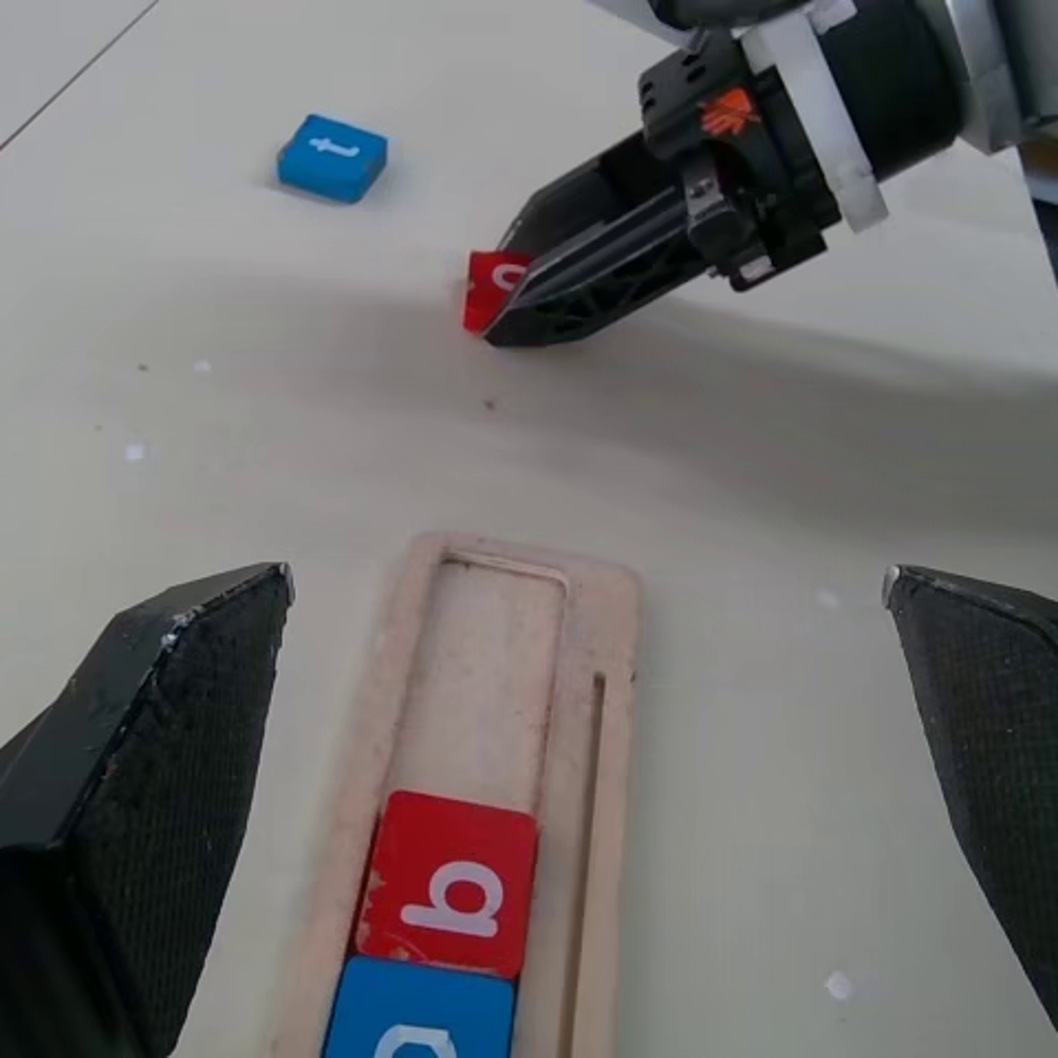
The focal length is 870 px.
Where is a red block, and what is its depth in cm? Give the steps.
Location: (486, 281)
Edge pixels: (494, 318), (501, 252)
Size in the image = sqrt((501 - 494)**2 + (318 - 252)**2) = 66 px
Actual size ~ 2.1 cm
Distance = focal length * actual size / size in the image = 870 * 2.1 / 66 = 27.7 cm
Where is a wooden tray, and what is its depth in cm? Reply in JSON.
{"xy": [508, 662], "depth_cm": 20.5}
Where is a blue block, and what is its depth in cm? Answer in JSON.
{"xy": [422, 1019], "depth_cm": 15.3}
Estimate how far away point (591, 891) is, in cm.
17.4
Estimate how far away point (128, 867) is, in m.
0.06
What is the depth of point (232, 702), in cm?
8.3
